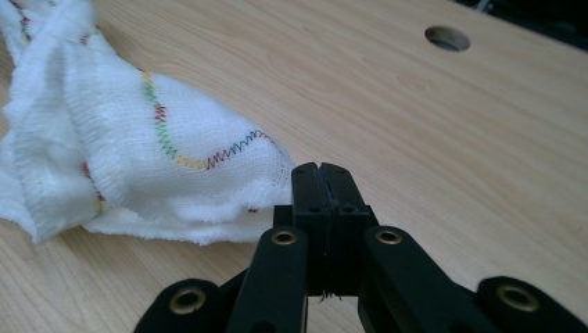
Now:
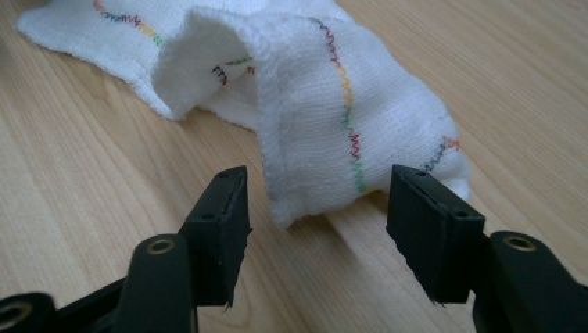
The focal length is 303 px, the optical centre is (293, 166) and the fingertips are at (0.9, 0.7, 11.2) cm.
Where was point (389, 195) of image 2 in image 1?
[256, 307]
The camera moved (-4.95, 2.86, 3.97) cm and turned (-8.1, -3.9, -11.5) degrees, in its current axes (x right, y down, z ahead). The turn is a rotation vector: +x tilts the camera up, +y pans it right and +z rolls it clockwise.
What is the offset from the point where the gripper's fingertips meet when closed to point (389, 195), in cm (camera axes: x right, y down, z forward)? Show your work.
Match in image 1: (256, 307)
Lens distortion: small
Corrected for the turn = (256, 307) rotated by (8.1, 3.9, 11.5) degrees = (256, 250)
Parallax in x = 256 - 389 = -133 px
Pixels from centre = 256 - 293 = -37 px
Depth = (focal length * move right - pixels from centre * move ahead) / parallax = (303 * (-4.95) - (-37) * 3.97) / (-133) = (-1499.85 - (-146.89)) / (-133) = -1352.96 / (-133) = 10.2 cm
Right of the camera = (x - centre x) * depth / focal length = (389 - 293) * 10.2 / 303 = 3.2 cm
Down from the camera = (y - centre y) * depth / focal length = (195 - 166) * 10.2 / 303 = 1.0 cm
Offset = (right, down, depth) - fingertips = (3.2, 1.0, 10.2) - (0.9, 0.7, 11.2) = (2.3, 0.3, -1.0) cm
Between the fingers? maybe
